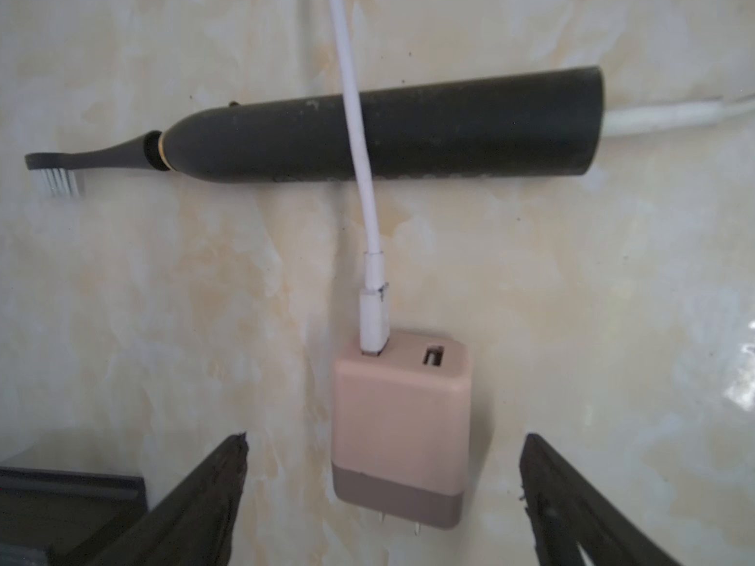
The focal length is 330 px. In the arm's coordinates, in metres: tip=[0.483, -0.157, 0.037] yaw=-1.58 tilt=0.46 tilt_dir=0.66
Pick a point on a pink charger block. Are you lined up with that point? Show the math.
Pink charger block: at (398, 430)
Where the gripper would land: (386, 454)
Gap right in the image ≈ 0.005 m
Gap up in the image ≈ 0.008 m
Image right, in the arm's axes = (cos(yaw), sin(yaw)) = (cos(-1.58), sin(-1.58)) = (-0.009, -1.000)
Image up, in the arm's axes = (-sin(yaw), cos(yaw)) = (1.000, -0.009)
Move = gap right · image right + gap up · image up = 0.005 · (-0.009, -1.000) + 0.008 · (1.000, -0.009) = (0.008, -0.005) m
New position = tip + move = (0.483, -0.157) + (0.008, -0.005) = (0.491, -0.162) m
Distance to move = √(0.008² + (-0.005)²) = 0.009 m
Lined up (within 0.02 m)? 0.009 < 0.02, so yes
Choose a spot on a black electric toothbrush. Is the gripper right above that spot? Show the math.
Black electric toothbrush: at (377, 138)
Where the gripper would land: (386, 454)
Gap right in the image ≈ -0.003 m
Gap up in the image ≈ 0.084 m
Image right, in the arm's axes = (cos(yaw), sin(yaw)) = (cos(-1.58), sin(-1.58)) = (-0.009, -1.000)
Image up, in the arm's axes = (-sin(yaw), cos(yaw)) = (1.000, -0.009)
Move = gap right · image right + gap up · image up = -0.003 · (-0.009, -1.000) + 0.084 · (1.000, -0.009) = (0.084, 0.002) m
New position = tip + move = (0.483, -0.157) + (0.084, 0.002) = (0.567, -0.155) m
Distance to move = √(0.084² + 0.002²) = 0.084 m
Lined up (within 0.02 m)? 0.084 ≥ 0.02, so no
